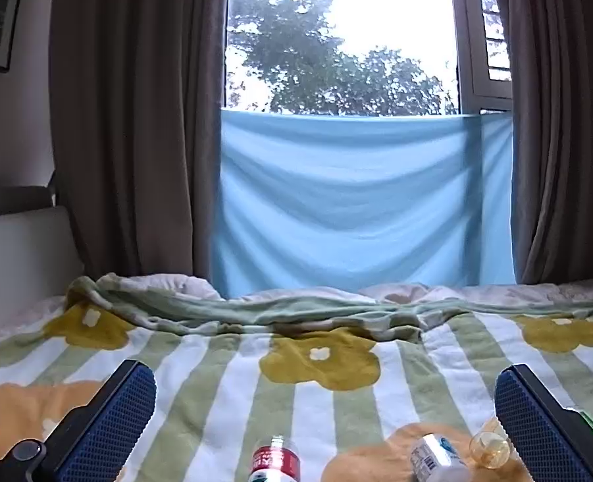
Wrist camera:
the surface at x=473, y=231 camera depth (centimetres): 138.1
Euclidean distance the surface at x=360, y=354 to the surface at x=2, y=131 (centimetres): 124.2
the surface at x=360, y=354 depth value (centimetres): 80.7
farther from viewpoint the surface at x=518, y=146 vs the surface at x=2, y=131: surface at x=518, y=146
